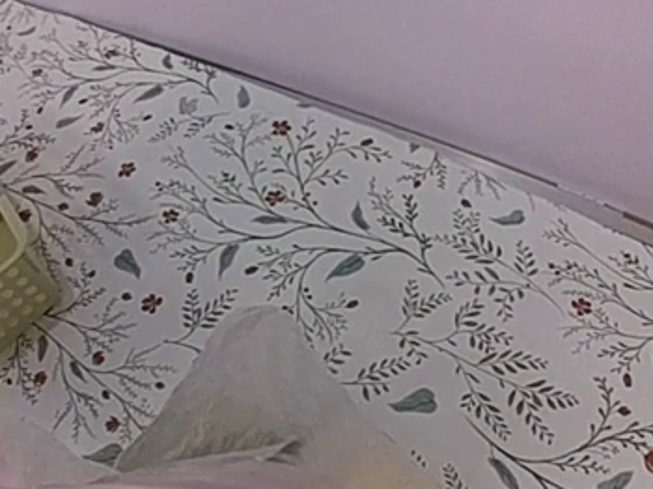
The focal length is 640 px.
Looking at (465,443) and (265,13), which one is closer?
(465,443)

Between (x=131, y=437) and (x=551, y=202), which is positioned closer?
(x=131, y=437)

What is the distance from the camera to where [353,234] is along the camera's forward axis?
0.498 meters

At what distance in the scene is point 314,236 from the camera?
50.2 centimetres

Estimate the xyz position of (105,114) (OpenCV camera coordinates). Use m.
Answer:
(-0.221, -0.128, 0.600)

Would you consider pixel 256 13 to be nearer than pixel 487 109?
No

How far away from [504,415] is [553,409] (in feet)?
0.113

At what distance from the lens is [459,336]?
44.5 cm

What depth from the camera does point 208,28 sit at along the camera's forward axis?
59.9 cm

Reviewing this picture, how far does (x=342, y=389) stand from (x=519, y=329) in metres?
0.134

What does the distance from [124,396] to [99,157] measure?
0.779 feet

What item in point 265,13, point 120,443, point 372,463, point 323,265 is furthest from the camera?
point 265,13

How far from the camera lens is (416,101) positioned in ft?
1.746

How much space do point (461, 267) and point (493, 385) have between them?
9.5 centimetres

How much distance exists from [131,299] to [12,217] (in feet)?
0.377

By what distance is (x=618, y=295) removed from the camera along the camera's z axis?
1.458 ft

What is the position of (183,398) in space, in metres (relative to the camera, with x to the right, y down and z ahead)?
(-0.102, 0.109, 0.436)

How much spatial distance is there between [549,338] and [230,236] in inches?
10.24

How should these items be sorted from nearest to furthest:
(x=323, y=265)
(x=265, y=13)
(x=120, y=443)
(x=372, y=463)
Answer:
(x=372, y=463)
(x=120, y=443)
(x=323, y=265)
(x=265, y=13)

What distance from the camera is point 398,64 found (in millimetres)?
505

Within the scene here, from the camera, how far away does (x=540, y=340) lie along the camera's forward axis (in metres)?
0.436

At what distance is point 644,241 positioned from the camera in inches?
18.44

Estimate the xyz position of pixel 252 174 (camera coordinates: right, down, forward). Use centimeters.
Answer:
(-6.3, -6.0, 54.1)
